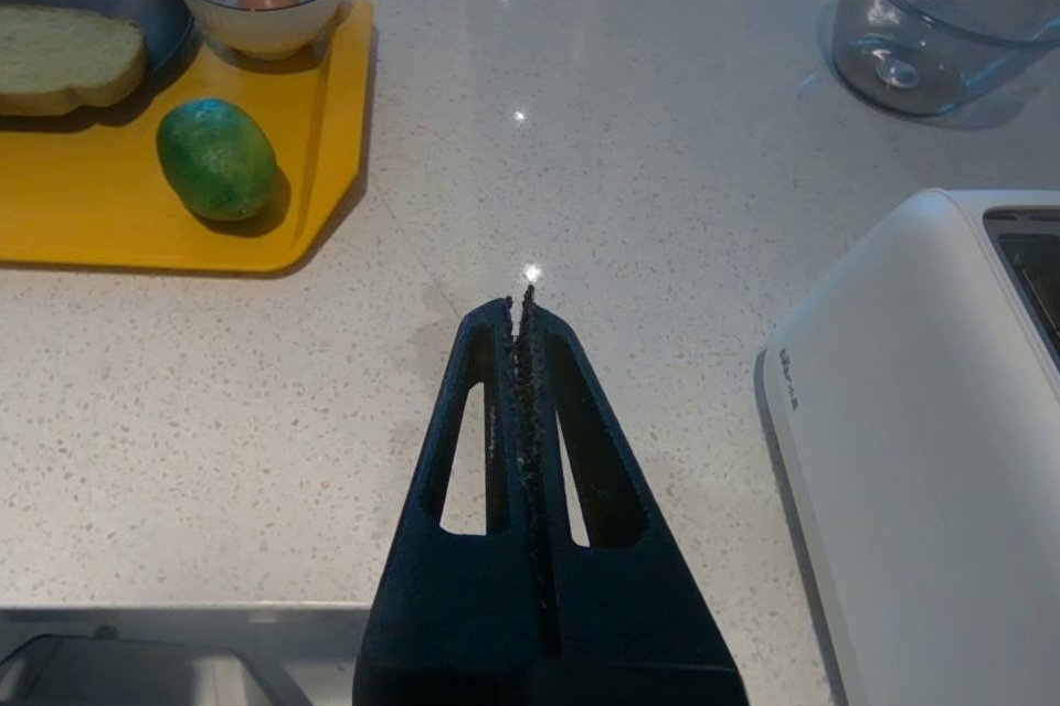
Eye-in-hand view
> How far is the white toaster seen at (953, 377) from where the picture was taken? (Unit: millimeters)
253 mm
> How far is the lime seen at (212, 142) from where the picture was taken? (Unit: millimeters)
389 mm
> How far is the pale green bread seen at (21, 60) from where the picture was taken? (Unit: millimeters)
449 mm
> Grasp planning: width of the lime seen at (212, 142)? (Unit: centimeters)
5.8 cm
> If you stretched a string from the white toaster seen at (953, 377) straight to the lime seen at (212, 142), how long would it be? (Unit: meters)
0.359 m
